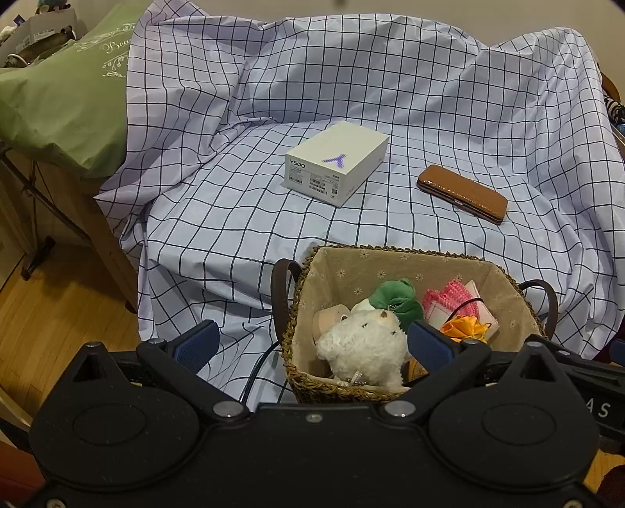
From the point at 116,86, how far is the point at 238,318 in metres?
0.396

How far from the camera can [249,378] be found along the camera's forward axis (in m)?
0.259

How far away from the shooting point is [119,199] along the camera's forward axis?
34.5cm

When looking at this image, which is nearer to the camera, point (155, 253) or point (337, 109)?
point (155, 253)

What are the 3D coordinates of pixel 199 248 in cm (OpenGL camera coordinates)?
(-14.2, 0.8, -33.8)

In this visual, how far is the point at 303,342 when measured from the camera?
0.710 feet

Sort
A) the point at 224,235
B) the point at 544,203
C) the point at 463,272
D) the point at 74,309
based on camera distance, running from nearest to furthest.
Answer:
the point at 463,272, the point at 224,235, the point at 544,203, the point at 74,309

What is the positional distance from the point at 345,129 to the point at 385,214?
7.26 inches

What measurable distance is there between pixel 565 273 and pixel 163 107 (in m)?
0.662

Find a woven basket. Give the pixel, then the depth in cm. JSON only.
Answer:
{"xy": [343, 385], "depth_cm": 17.4}

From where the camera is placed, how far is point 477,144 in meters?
0.532

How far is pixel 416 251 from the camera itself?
32.1 centimetres

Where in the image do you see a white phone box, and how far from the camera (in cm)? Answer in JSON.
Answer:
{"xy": [338, 168], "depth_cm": 35.8}

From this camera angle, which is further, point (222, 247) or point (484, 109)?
point (484, 109)

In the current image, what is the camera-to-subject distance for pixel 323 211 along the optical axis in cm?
37.6

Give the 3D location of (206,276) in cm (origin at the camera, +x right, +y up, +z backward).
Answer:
(-13.0, -2.6, -33.1)

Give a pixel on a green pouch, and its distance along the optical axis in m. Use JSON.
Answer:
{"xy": [396, 299], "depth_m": 0.289}

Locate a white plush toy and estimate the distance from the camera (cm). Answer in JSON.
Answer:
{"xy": [363, 348], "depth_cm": 18.0}

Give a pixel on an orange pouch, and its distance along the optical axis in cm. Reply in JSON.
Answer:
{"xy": [465, 326], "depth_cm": 22.9}

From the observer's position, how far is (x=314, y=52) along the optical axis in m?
0.480

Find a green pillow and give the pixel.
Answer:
(58, 106)

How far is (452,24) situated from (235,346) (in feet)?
2.463

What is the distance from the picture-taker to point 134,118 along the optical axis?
12.90 inches
